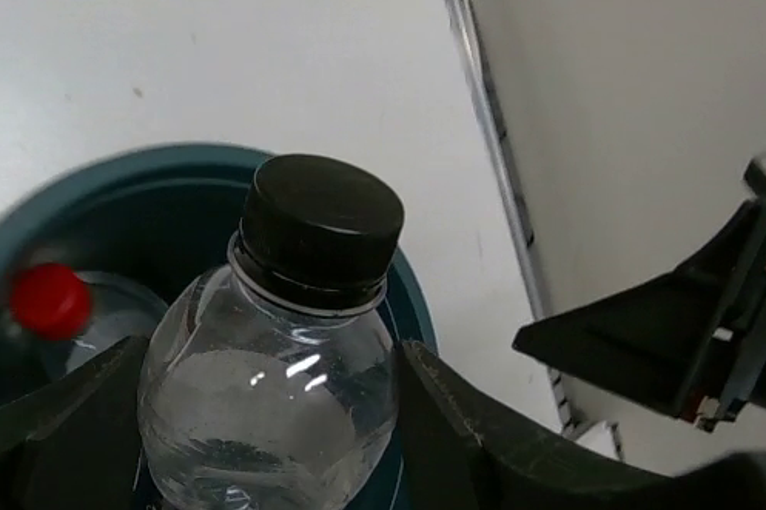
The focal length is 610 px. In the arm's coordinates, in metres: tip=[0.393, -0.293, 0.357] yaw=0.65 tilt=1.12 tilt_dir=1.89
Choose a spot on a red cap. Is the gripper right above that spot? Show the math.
Red cap: pixel (50, 298)
Going straight down, the gripper lands at: (271, 352)
Offset right in the image ≈ -0.025 m
Offset up in the image ≈ 0.024 m
Image right, in the arm's axes = (cos(yaw), sin(yaw)) = (cos(0.65), sin(0.65)) = (0.796, 0.605)
Image up, in the arm's axes = (-sin(yaw), cos(yaw)) = (-0.605, 0.796)
Move = offset right × image right + offset up × image up = -0.025 × (0.796, 0.605) + 0.024 × (-0.605, 0.796) = (-0.034, 0.004) m
Goal = tip + move = (0.393, -0.293) + (-0.034, 0.004) = (0.359, -0.289) m
Distance to move = √((-0.034)² + 0.004²) = 0.034 m
Lined up (within 0.02 m)? 0.034 ≥ 0.02, so no
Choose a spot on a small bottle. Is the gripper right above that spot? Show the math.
Small bottle: pixel (80, 313)
Going straight down, the gripper lands at: (271, 352)
Offset right in the image ≈ -0.011 m
Offset up in the image ≈ 0.018 m
Image right, in the arm's axes = (cos(yaw), sin(yaw)) = (cos(0.65), sin(0.65)) = (0.796, 0.605)
Image up, in the arm's axes = (-sin(yaw), cos(yaw)) = (-0.605, 0.796)
Move = offset right × image right + offset up × image up = -0.011 × (0.796, 0.605) + 0.018 × (-0.605, 0.796) = (-0.020, 0.008) m
Goal = tip + move = (0.393, -0.293) + (-0.020, 0.008) = (0.373, -0.285) m
Distance to move = √((-0.020)² + 0.008²) = 0.022 m
Lined up (within 0.02 m)? 0.022 ≥ 0.02, so no
